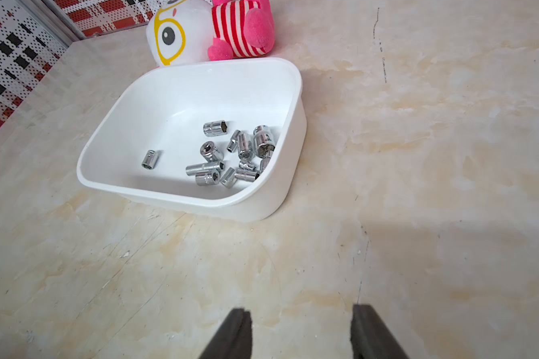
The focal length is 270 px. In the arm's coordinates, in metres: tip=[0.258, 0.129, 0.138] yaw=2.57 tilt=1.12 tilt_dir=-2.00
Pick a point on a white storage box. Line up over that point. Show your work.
White storage box: at (276, 196)
Going straight down, the gripper lands at: (348, 358)
Gap right in the image ≈ -0.049 m
Gap up in the image ≈ 0.117 m
Image right, in the arm's axes = (cos(yaw), sin(yaw)) = (cos(2.57), sin(2.57)) = (-0.841, 0.541)
Image up, in the arm's axes = (-sin(yaw), cos(yaw)) = (-0.541, -0.841)
Move = gap right × image right + gap up × image up = -0.049 × (-0.841, 0.541) + 0.117 × (-0.541, -0.841) = (-0.022, -0.125) m
New position = tip + move = (0.258, 0.129) + (-0.022, -0.125) = (0.236, 0.004) m
Length of the move = √((-0.022)² + (-0.125)²) = 0.127 m
Lined up to begin with (within 0.02 m)? 0.127 ≥ 0.02, so no
